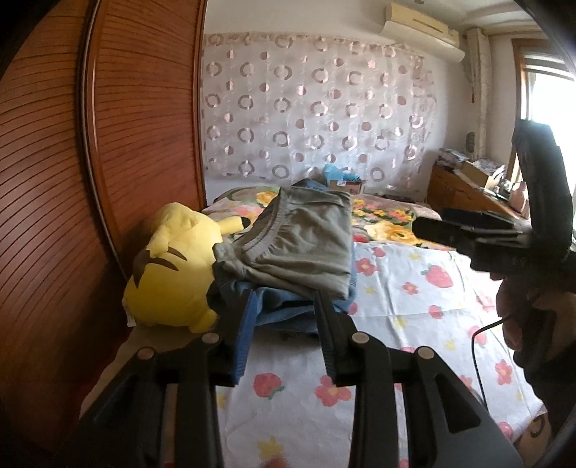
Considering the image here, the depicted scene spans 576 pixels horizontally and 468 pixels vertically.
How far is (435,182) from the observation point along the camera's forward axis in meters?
1.834

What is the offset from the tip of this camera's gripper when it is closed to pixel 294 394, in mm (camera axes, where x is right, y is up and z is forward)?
(9, -136, 70)

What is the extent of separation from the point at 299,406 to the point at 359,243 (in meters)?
0.351

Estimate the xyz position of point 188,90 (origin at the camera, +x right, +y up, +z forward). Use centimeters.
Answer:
(-45.9, 69.6, 78.4)

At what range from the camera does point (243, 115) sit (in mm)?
1710

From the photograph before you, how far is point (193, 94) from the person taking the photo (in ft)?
2.748

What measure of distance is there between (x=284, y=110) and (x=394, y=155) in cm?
109.3

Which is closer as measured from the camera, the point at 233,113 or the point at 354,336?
the point at 354,336

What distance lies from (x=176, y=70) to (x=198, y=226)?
0.711m

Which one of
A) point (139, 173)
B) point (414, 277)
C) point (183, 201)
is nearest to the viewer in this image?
point (414, 277)

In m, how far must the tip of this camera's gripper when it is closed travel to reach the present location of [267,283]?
0.100

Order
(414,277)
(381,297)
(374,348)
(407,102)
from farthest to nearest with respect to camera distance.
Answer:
(407,102) → (414,277) → (381,297) → (374,348)

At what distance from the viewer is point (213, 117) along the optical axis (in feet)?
5.623

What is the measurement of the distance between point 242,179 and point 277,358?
198.9cm

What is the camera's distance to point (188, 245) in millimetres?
540

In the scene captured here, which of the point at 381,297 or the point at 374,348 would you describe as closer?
the point at 374,348

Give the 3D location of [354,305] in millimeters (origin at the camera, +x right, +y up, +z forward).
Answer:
(104, -101, 316)

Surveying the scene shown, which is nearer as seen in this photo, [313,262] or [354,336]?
[354,336]

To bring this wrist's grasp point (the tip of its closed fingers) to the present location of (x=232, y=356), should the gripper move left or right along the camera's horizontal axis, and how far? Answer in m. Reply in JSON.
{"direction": "left", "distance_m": 0.019}

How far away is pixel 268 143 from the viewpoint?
1856 millimetres

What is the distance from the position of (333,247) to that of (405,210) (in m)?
1.290

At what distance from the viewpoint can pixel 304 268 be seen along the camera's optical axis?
0.242 metres

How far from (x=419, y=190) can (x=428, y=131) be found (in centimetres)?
62.9

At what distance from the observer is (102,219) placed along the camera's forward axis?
440 millimetres

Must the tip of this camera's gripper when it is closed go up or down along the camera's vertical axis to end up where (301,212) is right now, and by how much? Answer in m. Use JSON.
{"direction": "up", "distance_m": 0.076}

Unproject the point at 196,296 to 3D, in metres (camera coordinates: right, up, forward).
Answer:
(-0.199, -0.125, 0.451)

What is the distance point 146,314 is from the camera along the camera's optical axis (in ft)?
1.324
